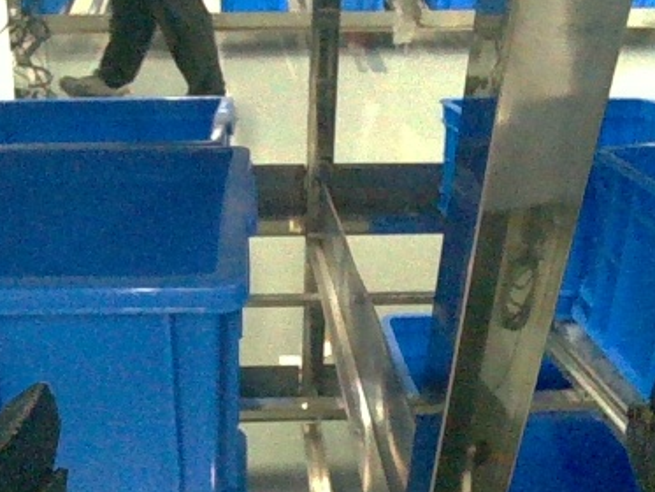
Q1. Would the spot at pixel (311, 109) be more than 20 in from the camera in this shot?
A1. yes

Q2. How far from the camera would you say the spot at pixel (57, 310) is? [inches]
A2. 14.0

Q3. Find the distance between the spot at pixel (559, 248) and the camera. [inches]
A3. 10.9

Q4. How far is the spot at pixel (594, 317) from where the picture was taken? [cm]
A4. 63.9

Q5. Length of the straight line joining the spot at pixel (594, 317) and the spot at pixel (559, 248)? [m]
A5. 0.395

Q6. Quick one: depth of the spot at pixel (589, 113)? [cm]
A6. 24.6

